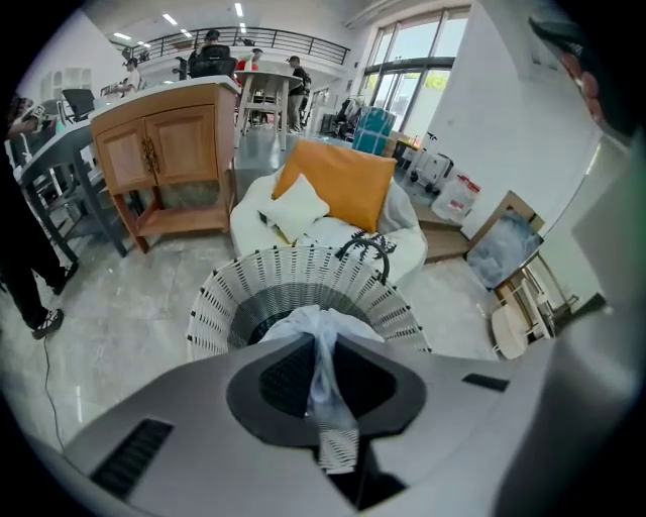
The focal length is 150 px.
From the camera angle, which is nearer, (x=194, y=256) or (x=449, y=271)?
(x=194, y=256)

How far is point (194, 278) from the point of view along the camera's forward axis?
61.8cm

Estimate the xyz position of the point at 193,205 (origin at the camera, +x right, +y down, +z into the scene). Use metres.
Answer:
(-0.797, -0.330, 0.751)

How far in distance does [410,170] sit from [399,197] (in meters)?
2.334

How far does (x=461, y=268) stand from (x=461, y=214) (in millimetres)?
832

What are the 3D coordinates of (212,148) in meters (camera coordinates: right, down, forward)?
(-0.400, -0.401, 0.413)

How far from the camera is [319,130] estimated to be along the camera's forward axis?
17.102 ft

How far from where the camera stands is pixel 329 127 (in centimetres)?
469.1

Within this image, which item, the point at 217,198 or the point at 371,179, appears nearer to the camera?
the point at 371,179

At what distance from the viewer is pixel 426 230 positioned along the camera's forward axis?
136.7 cm

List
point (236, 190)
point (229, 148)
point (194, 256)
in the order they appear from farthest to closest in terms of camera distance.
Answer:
point (236, 190), point (194, 256), point (229, 148)

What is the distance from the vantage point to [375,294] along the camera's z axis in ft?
1.172

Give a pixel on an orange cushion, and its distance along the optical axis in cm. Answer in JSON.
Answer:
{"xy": [343, 183], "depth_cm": 63.9}

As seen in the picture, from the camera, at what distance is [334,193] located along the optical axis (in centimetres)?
64.5

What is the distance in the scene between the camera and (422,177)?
6.282ft

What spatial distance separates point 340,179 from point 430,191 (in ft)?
6.727

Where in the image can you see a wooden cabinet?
(167, 152)

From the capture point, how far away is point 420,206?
1.555m

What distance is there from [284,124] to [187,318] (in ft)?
5.895
